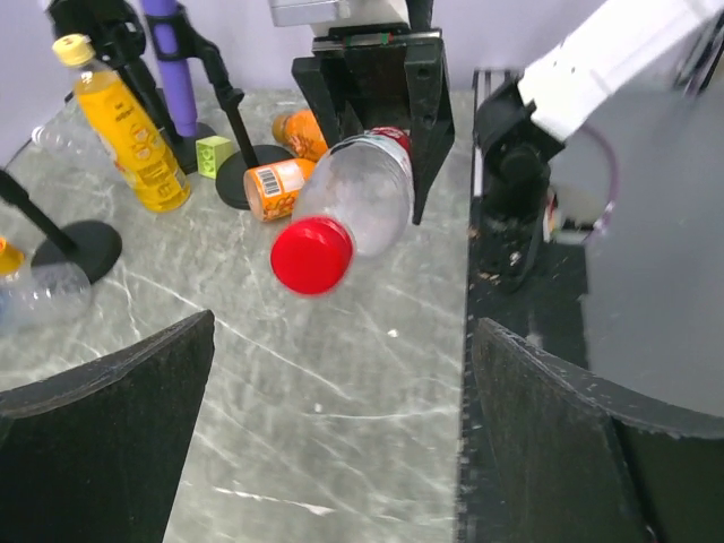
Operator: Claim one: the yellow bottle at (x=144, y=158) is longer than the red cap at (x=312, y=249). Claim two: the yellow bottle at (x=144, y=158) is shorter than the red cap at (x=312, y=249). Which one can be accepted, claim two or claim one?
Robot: claim one
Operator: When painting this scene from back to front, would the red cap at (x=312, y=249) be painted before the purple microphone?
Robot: no
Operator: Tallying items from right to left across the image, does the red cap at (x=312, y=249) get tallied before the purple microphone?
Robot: yes
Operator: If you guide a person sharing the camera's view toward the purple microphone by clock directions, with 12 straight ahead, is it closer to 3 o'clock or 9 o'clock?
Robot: 9 o'clock
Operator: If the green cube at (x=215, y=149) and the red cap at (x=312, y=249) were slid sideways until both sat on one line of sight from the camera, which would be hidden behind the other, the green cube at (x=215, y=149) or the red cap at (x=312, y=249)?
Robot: the green cube
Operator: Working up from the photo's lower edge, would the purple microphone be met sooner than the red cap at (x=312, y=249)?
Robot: no
